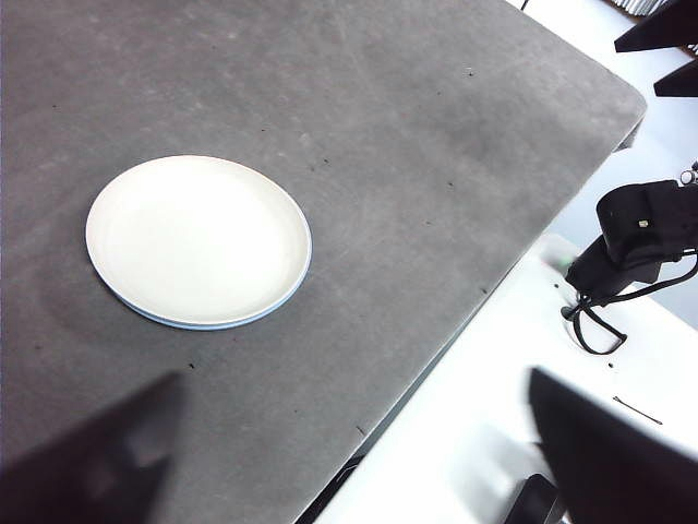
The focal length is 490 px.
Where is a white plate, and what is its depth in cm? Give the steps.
Position in the image: (196, 239)
Opposite edges: (89, 215), (308, 270)
Size in pixels = sqrt((308 - 89)^2 + (270 - 215)^2) = 226 px
Real size: about 21.4 cm
Depth = focal length * real size / size in pixels = 490 * 21.4 / 226 = 46.4 cm
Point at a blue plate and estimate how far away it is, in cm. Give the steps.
Position in the image: (286, 298)
Opposite edges: (85, 242), (311, 242)
Size in pixels = 311 - 85 = 226 px
Real size: about 21.1 cm
Depth = focal length * real size / size in pixels = 490 * 21.1 / 226 = 45.7 cm
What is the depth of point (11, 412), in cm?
38.1
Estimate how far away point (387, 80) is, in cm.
74.0
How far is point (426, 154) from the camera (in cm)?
66.8
